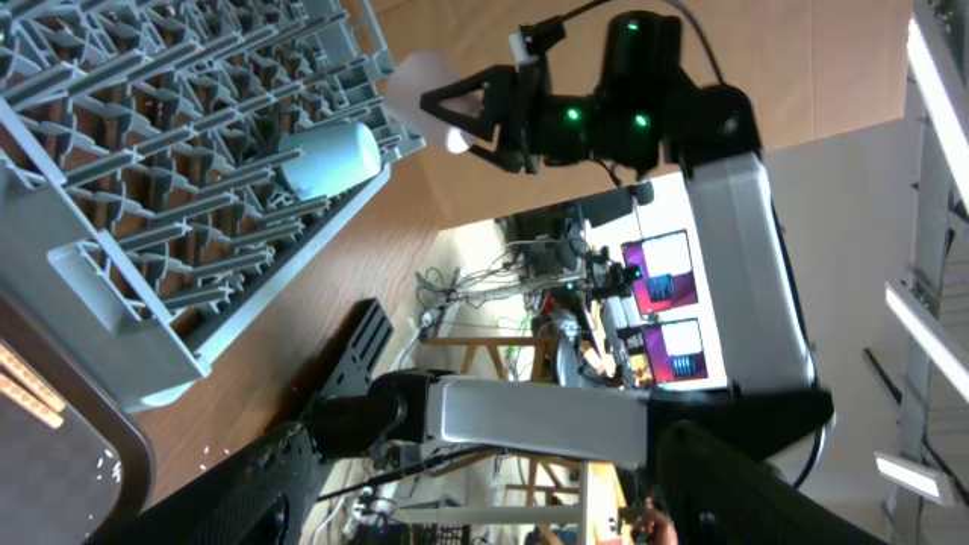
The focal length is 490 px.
Find the distance between the chopstick near <11, 364> and the camera. Give it in inches.

11.8 in

How far sideways must you move the gripper to be aligned with the chopstick near <11, 364>, in inches?

Left: 11.5 in

